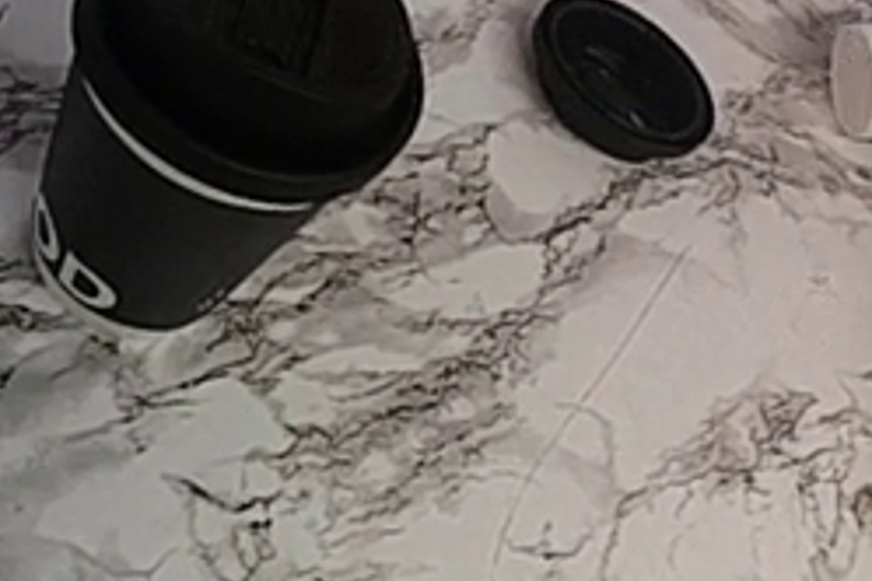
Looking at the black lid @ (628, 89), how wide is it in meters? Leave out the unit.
0.086
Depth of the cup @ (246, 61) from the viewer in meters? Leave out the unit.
0.259
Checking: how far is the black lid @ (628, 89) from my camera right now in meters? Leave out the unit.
0.499
